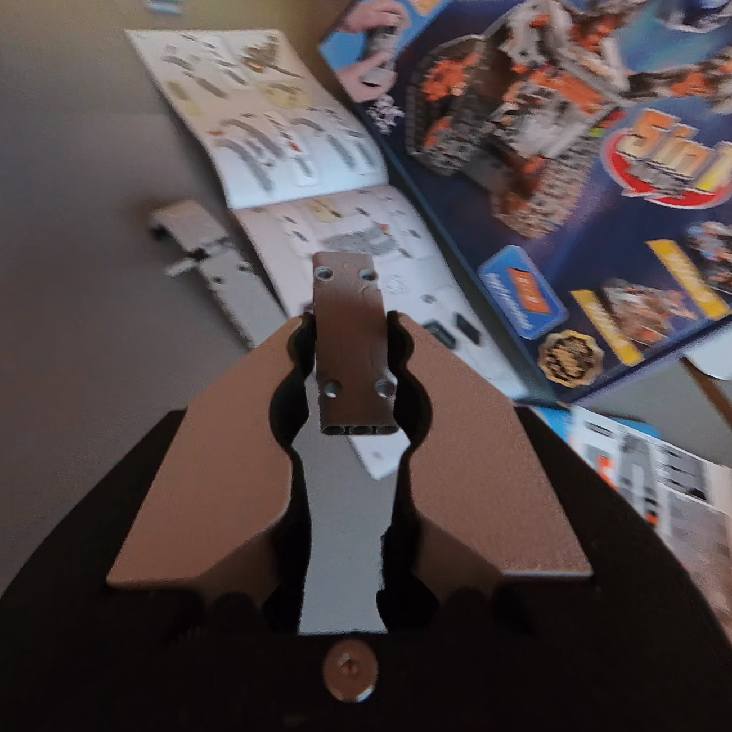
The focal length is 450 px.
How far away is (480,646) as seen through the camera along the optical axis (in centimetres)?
5.3

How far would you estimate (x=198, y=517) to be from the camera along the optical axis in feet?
0.235

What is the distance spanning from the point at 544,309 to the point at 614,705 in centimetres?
23.6

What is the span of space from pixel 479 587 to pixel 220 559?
0.122ft

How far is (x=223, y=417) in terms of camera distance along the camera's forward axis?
9.2 cm

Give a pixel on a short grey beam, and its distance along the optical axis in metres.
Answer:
[347, 341], 0.146 metres

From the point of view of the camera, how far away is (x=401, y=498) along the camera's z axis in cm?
7.6

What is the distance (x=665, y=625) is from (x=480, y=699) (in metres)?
0.028

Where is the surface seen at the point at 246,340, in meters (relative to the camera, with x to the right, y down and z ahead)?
(-0.067, -0.014, 0.248)

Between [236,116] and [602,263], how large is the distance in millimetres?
251

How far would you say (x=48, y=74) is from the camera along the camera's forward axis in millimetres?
281

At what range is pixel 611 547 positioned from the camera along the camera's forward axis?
69mm

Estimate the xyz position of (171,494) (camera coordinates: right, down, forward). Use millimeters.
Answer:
(-33, 21, 75)

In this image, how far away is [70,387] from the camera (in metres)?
0.207

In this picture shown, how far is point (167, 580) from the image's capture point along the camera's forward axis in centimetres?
6.3
